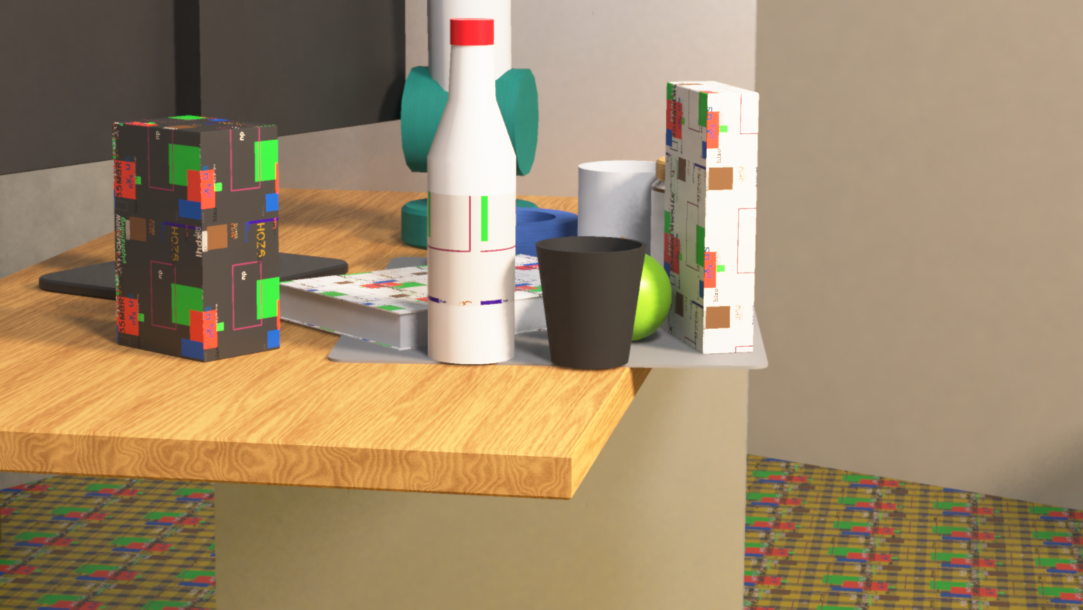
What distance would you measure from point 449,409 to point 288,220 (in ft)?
2.808

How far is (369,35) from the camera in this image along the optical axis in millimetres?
2165

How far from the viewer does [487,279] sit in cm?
165.5

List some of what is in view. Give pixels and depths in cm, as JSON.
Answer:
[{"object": "box", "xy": [711, 214], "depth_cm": 168.5}]

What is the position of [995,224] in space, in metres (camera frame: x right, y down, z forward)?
(0.847, -0.151, 4.574)

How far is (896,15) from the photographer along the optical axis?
463.6cm

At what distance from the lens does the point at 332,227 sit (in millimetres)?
2310

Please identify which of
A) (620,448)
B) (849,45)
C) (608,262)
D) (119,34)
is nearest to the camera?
(608,262)

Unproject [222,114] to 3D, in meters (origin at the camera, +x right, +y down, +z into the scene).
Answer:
(-0.256, -0.153, 1.962)

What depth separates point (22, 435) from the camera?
147.1 cm

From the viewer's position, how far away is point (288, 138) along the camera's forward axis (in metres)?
2.579

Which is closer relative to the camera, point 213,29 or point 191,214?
point 191,214

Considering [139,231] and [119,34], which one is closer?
[139,231]

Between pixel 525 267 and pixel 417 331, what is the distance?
206 mm

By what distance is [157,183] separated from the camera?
66.09 inches

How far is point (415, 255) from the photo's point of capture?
2.142 meters

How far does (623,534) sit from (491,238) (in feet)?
3.252

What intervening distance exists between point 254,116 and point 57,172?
8.914ft
